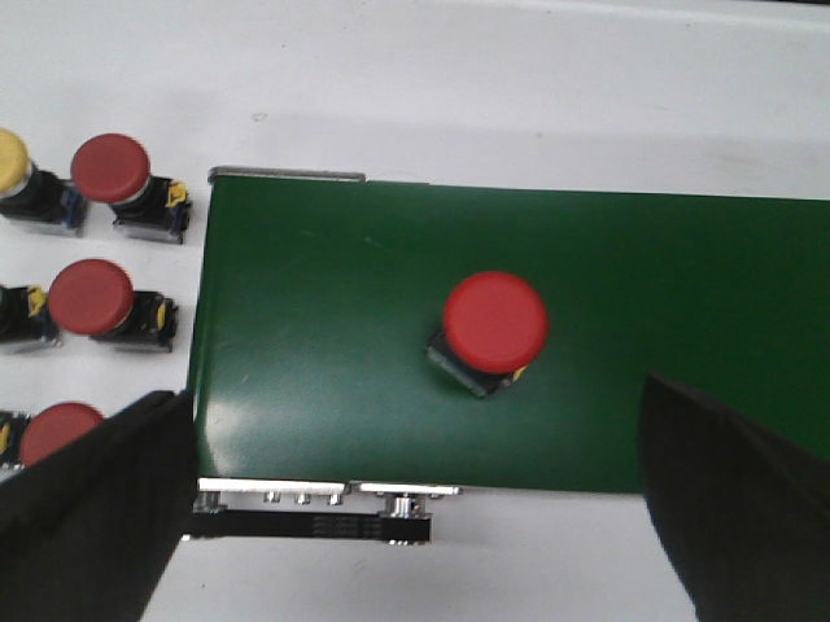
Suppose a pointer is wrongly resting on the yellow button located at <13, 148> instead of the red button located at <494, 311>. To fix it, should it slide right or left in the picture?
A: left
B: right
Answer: B
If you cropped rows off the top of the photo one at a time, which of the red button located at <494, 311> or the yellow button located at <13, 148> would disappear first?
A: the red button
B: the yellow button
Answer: B
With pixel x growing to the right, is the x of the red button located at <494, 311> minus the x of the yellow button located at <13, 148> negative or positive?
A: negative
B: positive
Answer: B
